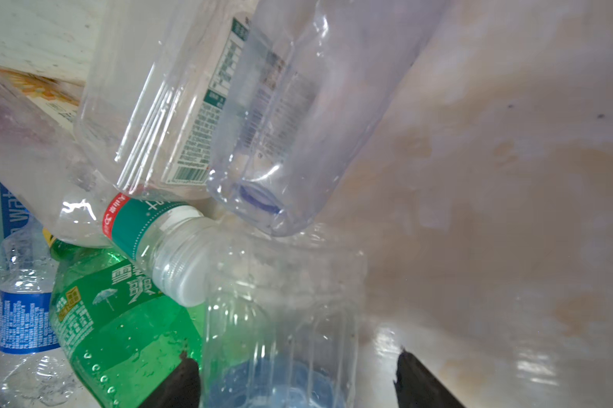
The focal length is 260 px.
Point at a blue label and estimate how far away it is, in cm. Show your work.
Position in the image: (25, 332)
Edge pixels: (28, 293), (28, 353)
Size in pixels = 353 − 293 = 60 px
Real size ≈ 4.2 cm
Distance from the camera = focal length × real size / size in pixels = 260 × 4.2 / 60 = 18.2 cm
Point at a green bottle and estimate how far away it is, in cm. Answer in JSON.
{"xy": [123, 329], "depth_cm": 13.8}
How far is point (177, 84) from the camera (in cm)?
11.0
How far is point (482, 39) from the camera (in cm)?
10.0
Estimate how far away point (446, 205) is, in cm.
11.0
